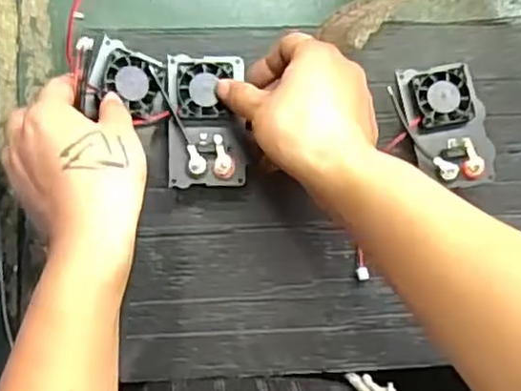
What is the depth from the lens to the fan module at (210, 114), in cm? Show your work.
Edges: (205, 56), (208, 186)
Actual size across the view ≈ 9.2 cm
Apparent size = √((208 − 205)² + (186 − 56)²) = 130 px
Focal length ≈ 690 px
Depth = focal length × actual size ÷ apparent size = 690 × 9.2 ÷ 130 = 48.8 cm
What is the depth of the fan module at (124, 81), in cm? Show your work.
Edges: (75, 70), (165, 71)
Actual size across the view ≈ 6.2 cm
Apparent size = √((165 − 75)² + (71 − 70)²) = 90 px
Depth = focal length × actual size ÷ apparent size = 690 × 6.2 ÷ 90 = 47.5 cm
